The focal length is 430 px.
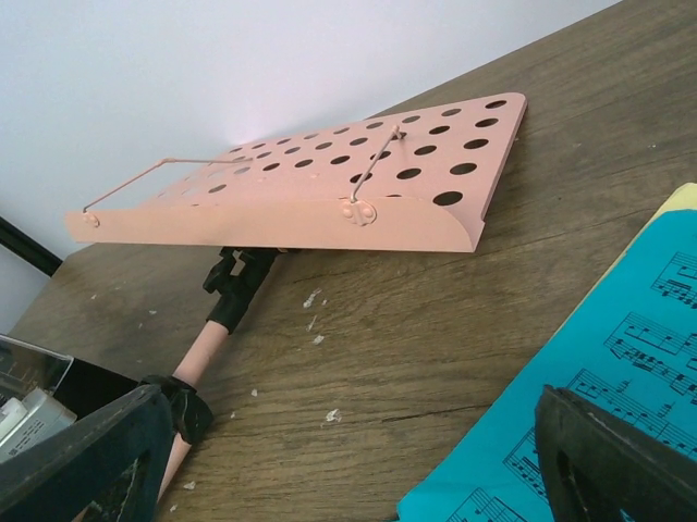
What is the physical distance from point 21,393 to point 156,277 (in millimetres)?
229

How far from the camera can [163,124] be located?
58.6 centimetres

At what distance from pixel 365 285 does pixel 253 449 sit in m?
0.145

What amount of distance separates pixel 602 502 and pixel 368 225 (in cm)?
18.8

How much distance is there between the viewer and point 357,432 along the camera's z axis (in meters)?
0.260

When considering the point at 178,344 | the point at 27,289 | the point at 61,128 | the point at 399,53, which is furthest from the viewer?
the point at 27,289

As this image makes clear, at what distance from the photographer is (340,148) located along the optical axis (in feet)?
1.417

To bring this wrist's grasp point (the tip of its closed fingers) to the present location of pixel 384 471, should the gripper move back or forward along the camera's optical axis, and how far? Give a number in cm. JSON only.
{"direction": "forward", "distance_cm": 14.1}

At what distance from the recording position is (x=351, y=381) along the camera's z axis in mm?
288

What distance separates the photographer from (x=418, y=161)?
34.2 cm

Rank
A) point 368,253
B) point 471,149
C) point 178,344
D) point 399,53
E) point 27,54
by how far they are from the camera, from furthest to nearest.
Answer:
1. point 27,54
2. point 399,53
3. point 178,344
4. point 368,253
5. point 471,149

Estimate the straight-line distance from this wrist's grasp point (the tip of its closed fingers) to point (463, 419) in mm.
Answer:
161

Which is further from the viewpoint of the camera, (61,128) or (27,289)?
(27,289)

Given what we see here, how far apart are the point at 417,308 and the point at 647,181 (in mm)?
171

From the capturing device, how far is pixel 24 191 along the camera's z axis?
0.706 metres

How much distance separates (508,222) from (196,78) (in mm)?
430

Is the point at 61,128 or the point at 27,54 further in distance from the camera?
the point at 61,128

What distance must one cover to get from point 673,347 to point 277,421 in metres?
0.237

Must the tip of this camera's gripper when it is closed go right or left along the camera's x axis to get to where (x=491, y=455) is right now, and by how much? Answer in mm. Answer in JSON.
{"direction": "right", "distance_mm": 71}

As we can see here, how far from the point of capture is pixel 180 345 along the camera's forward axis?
41.8 centimetres

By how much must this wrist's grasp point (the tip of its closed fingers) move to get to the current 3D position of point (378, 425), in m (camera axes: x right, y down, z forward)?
(0.018, 0.065, 0.161)

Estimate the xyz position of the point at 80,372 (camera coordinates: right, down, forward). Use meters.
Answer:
(-0.231, 0.097, 0.365)

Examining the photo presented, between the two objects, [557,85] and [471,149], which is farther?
[557,85]

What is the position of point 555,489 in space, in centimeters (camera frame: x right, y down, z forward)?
(4.2, 4.6, 8.4)

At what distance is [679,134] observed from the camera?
0.284 metres

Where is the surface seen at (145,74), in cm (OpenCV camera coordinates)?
(-25.5, -23.7, 53.4)

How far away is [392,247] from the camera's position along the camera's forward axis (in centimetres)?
25.3
